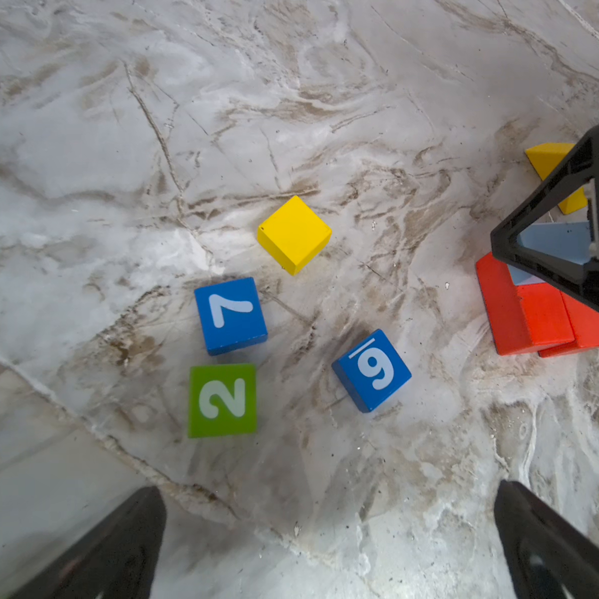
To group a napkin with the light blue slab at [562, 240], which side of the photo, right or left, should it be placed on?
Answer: right
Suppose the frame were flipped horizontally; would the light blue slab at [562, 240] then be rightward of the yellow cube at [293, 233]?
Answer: no
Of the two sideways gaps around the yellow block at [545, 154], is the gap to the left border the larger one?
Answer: yes
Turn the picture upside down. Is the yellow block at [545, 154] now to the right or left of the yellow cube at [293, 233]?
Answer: left
